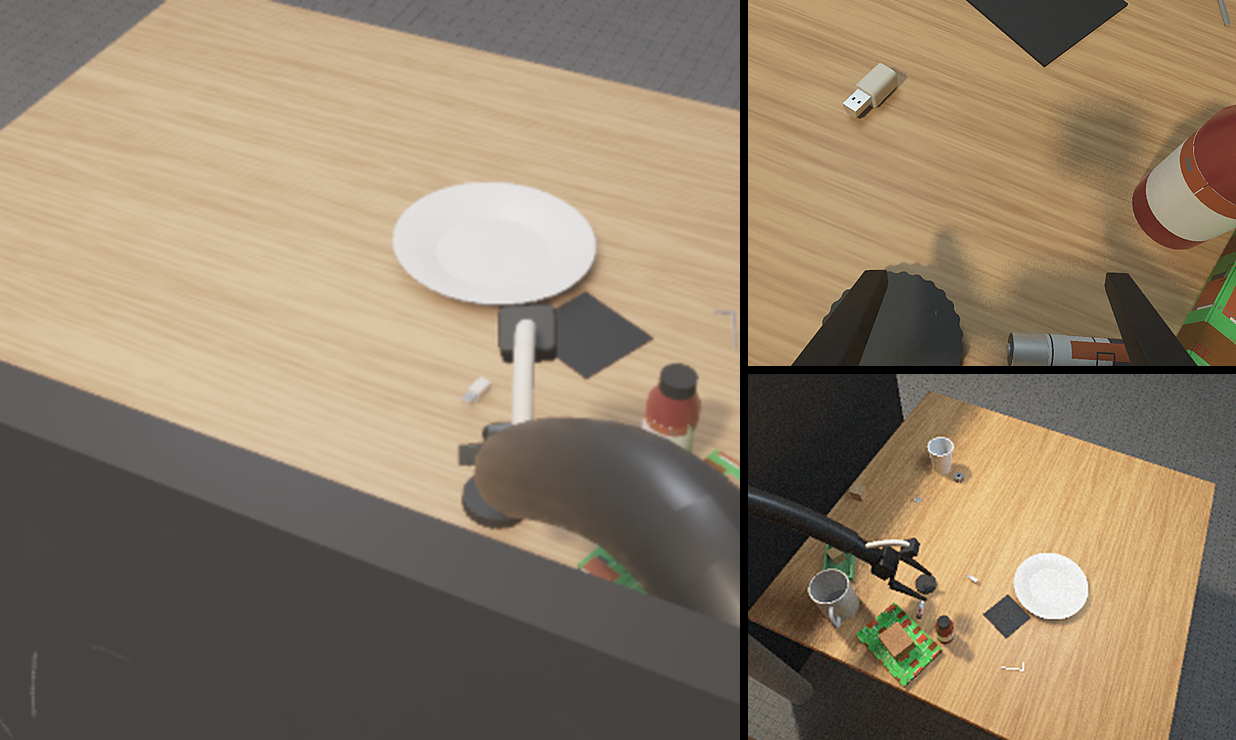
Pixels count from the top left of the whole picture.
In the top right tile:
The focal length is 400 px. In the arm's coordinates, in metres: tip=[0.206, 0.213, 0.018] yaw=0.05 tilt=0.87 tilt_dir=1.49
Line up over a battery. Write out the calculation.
Battery: at (1064, 350)
Where the gripper would land if lowered vertically: (977, 303)
Gap right in the picture ≈ 0.035 m
Gap up in the picture ≈ -0.019 m
Picture right, in the arm's axes = (cos(yaw), sin(yaw)) = (cos(0.05), sin(0.05)) = (0.999, 0.050)
Picture up, in the arm's axes = (-sin(yaw), cos(yaw)) = (-0.050, 0.999)
Move = gap right × picture right + gap up × picture up = 0.035 × (0.999, 0.050) + (-0.019) × (-0.050, 0.999) = (0.036, -0.017) m
New position = tip + move = (0.206, 0.213) + (0.036, -0.017) = (0.242, 0.196) m
Distance to move = √(0.036² + (-0.017)²) = 0.040 m
Lined up already (within 0.02 m)? 0.040 ≥ 0.02, so no
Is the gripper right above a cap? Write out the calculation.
Cap: at (912, 325)
Where the gripper would land if lowered vertically: (977, 303)
Gap right in the picture ≈ -0.027 m
Gap up in the picture ≈ -0.011 m
Picture right, in the arm's axes = (cos(yaw), sin(yaw)) = (cos(0.05), sin(0.05)) = (0.999, 0.050)
Picture up, in the arm's axes = (-sin(yaw), cos(yaw)) = (-0.050, 0.999)
Move = gap right × picture right + gap up × picture up = -0.027 × (0.999, 0.050) + (-0.011) × (-0.050, 0.999) = (-0.026, -0.012) m
New position = tip + move = (0.206, 0.213) + (-0.026, -0.012) = (0.180, 0.201) m
Distance to move = √((-0.026)² + (-0.012)²) = 0.029 m
Lined up (within 0.02 m)? 0.029 ≥ 0.02, so no
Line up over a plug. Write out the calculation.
Plug: at (871, 90)
Where the gripper would land if lowered vertically: (977, 303)
Gap right in the picture ≈ -0.058 m
Gap up in the picture ≈ 0.100 m
Picture right, in the arm's axes = (cos(yaw), sin(yaw)) = (cos(0.05), sin(0.05)) = (0.999, 0.050)
Picture up, in the arm's axes = (-sin(yaw), cos(yaw)) = (-0.050, 0.999)
Move = gap right × picture right + gap up × picture up = -0.058 × (0.999, 0.050) + 0.100 × (-0.050, 0.999) = (-0.063, 0.097) m
New position = tip + move = (0.206, 0.213) + (-0.063, 0.097) = (0.143, 0.310) m
Distance to move = √((-0.063)² + 0.097²) = 0.116 m
Lined up already (within 0.02 m)? 0.116 ≥ 0.02, so no
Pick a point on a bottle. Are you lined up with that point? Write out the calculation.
Bottle: at (1192, 187)
Where the gripper would land if lowered vertically: (977, 303)
Gap right in the picture ≈ 0.082 m
Gap up in the picture ≈ 0.042 m
Picture right, in the arm's axes = (cos(yaw), sin(yaw)) = (cos(0.05), sin(0.05)) = (0.999, 0.050)
Picture up, in the arm's axes = (-sin(yaw), cos(yaw)) = (-0.050, 0.999)
Move = gap right × picture right + gap up × picture up = 0.082 × (0.999, 0.050) + 0.042 × (-0.050, 0.999) = (0.080, 0.046) m
New position = tip + move = (0.206, 0.213) + (0.080, 0.046) = (0.286, 0.259) m
Distance to move = √(0.080² + 0.046²) = 0.092 m
Lined up (within 0.02 m)? 0.092 ≥ 0.02, so no
